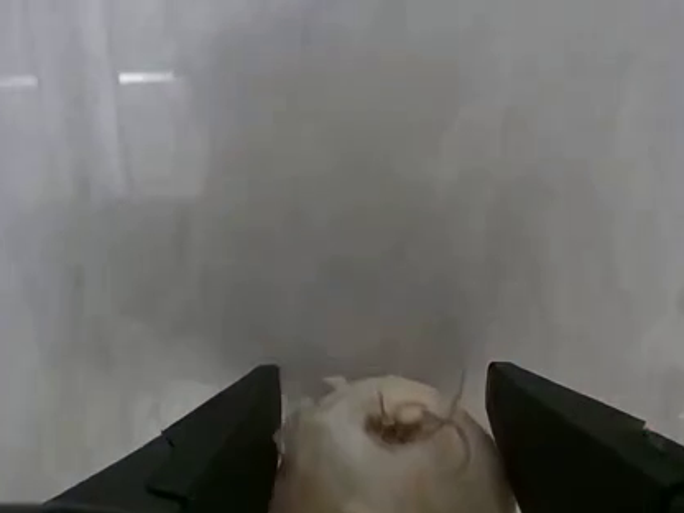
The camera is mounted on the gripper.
What's the straight-line gap from fingertip to the pale garlic bulb (inches)?
1.0
